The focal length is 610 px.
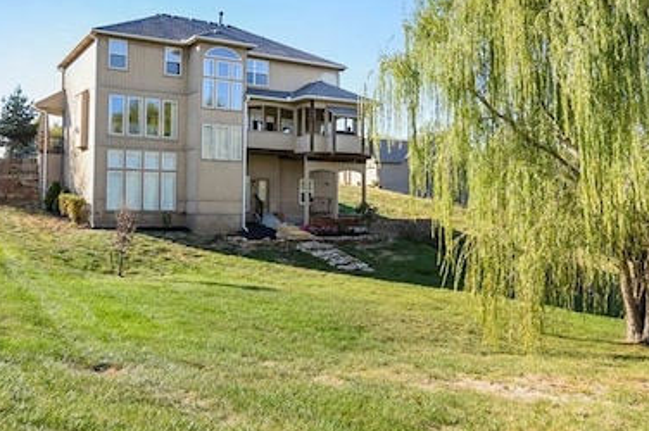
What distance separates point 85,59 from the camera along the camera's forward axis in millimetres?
24513

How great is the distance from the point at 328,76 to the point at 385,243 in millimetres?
10411

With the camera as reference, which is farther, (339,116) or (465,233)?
(339,116)

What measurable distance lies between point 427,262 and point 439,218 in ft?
39.4

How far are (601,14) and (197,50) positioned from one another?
1773 cm

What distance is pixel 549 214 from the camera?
1017 cm

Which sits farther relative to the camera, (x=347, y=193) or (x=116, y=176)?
(x=347, y=193)

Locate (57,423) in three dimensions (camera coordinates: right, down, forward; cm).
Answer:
(-193, 151, 453)

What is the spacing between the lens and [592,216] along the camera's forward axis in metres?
9.53

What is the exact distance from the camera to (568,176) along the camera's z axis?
10.3 m

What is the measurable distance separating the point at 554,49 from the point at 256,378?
21.0 feet

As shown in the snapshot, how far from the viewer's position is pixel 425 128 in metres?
10.8

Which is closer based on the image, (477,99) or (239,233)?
(477,99)

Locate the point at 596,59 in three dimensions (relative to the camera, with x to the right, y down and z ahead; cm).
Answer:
(386, -221, 848)

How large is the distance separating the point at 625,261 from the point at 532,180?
3.08 meters

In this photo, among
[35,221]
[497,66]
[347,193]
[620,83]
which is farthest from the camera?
[347,193]

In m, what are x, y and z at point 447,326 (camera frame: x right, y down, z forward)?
(2.62, 2.35, 12.93)

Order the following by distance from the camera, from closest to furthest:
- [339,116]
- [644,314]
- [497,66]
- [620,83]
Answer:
[620,83]
[497,66]
[644,314]
[339,116]

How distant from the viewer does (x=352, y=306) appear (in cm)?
1383

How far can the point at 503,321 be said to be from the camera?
1037 centimetres

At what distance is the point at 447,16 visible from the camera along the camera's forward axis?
10.9 m

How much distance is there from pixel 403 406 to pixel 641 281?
26.4ft

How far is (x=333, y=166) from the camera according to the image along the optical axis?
27624 mm
